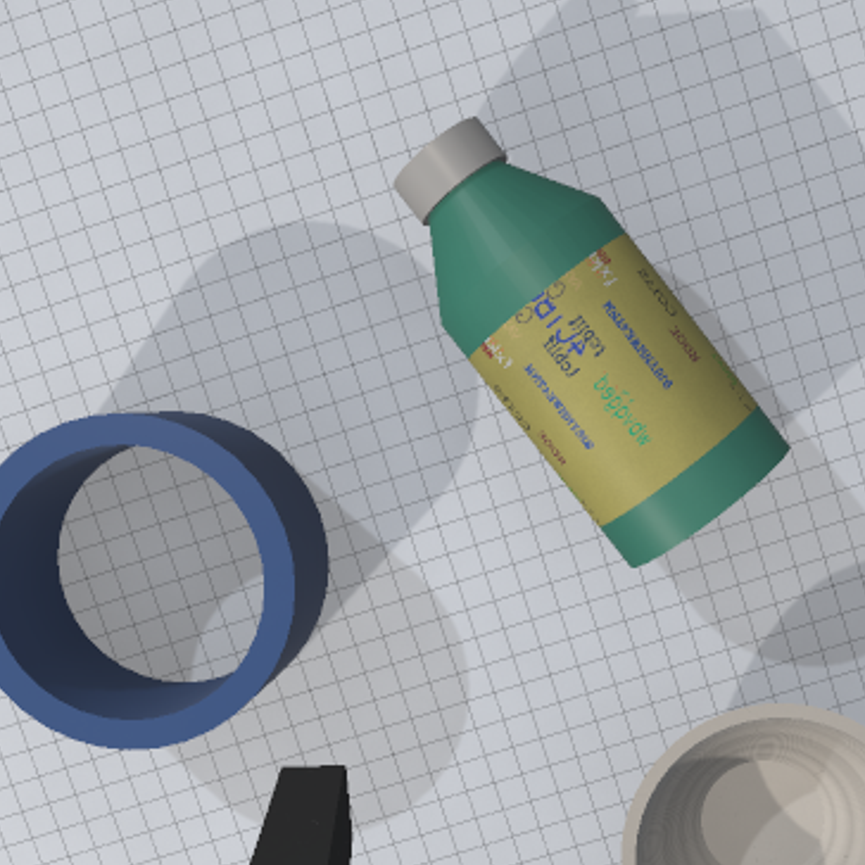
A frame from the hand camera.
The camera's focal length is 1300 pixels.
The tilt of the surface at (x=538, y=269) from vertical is 86 degrees.
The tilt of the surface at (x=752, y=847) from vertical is 90 degrees.
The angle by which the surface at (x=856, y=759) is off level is 60 degrees.
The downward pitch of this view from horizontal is 83 degrees.
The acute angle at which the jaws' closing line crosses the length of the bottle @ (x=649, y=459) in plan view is 52 degrees.
